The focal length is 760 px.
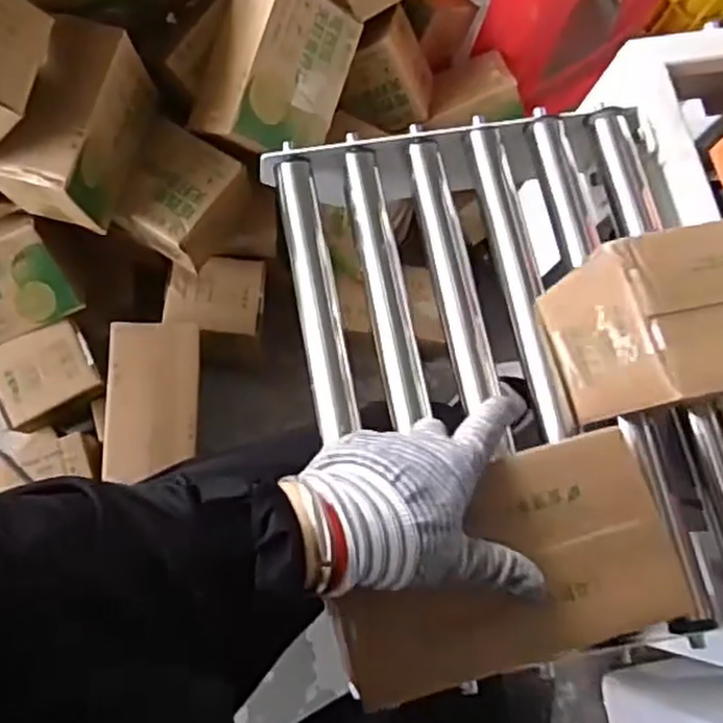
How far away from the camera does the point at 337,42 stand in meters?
0.816

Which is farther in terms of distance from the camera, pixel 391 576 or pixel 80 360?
pixel 80 360

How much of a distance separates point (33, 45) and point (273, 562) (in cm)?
53.8

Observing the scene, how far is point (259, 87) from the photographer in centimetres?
76.3

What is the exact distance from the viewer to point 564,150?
63.3cm

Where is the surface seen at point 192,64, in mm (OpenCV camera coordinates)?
(-194, -336, 810)

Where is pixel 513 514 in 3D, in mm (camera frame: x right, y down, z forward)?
(78, 80, 430)

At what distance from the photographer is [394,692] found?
0.409m

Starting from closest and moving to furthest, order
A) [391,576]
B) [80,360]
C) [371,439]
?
[391,576] → [371,439] → [80,360]

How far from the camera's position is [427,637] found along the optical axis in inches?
16.39

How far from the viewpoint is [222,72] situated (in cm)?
79.3

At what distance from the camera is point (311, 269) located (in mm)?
580

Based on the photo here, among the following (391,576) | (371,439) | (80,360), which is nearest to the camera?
(391,576)

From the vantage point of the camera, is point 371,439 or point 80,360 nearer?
point 371,439

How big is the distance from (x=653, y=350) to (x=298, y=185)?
0.286 meters

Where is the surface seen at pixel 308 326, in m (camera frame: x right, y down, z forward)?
(-0.045, -0.030, 0.575)

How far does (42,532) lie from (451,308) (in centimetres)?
37.0

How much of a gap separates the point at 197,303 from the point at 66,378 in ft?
0.594

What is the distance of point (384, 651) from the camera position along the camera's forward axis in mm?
411

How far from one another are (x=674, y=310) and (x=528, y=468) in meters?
0.133

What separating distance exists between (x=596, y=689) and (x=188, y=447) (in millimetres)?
641

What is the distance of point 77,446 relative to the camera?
2.729 ft
